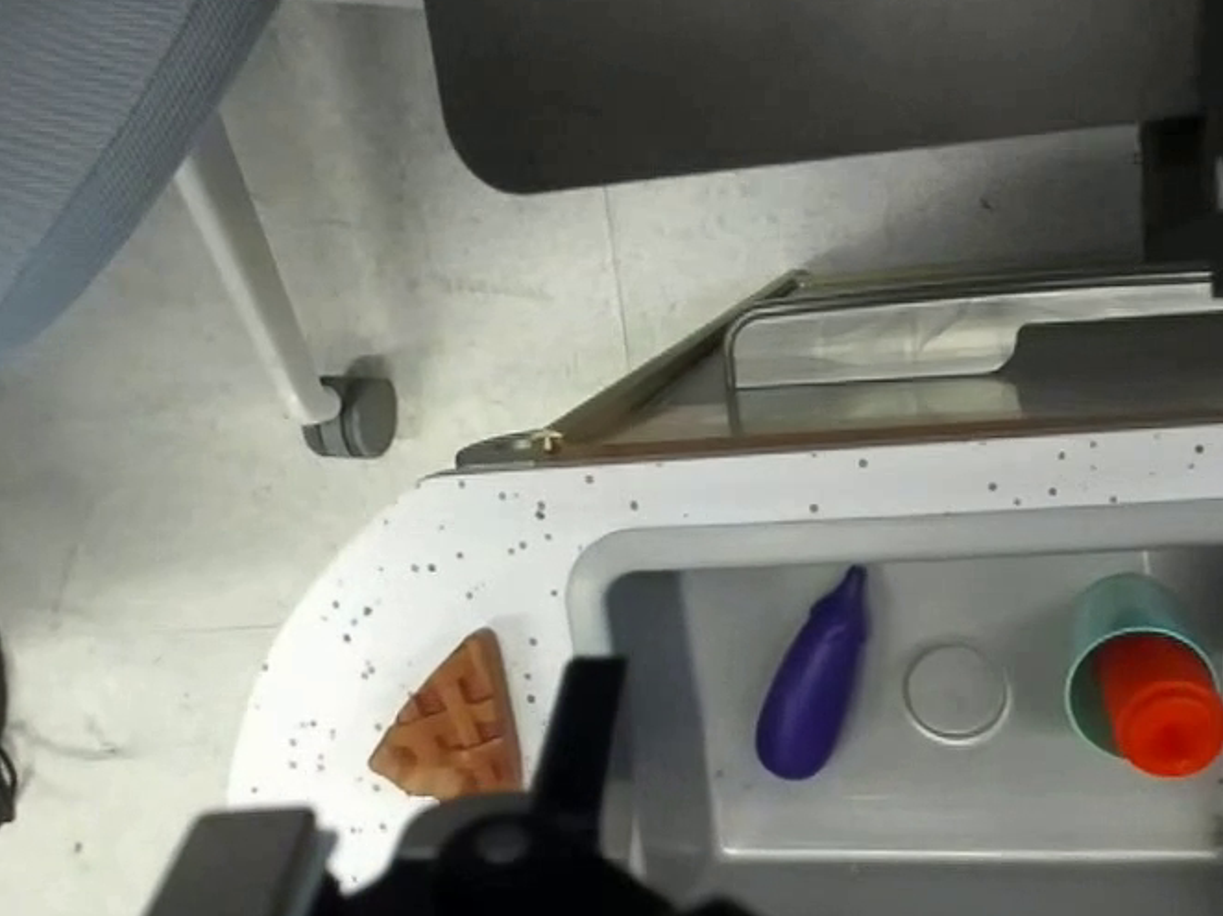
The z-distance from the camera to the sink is 440 mm.
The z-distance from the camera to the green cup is 470 mm.
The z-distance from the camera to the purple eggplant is 526 mm.
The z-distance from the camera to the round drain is 534 mm.
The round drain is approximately 39 mm in width.
